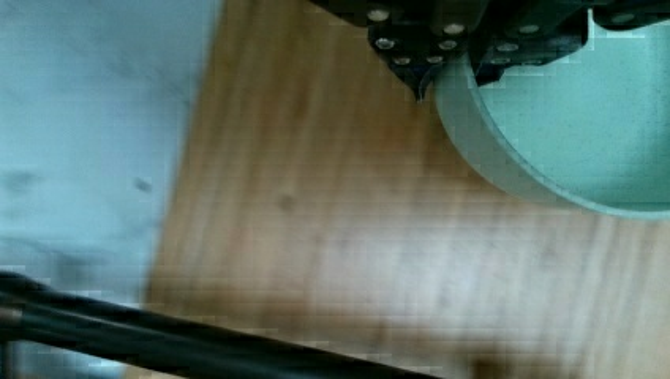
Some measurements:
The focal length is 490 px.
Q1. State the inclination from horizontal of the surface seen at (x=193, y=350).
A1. About 8 degrees.

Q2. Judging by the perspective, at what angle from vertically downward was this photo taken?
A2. About 5 degrees.

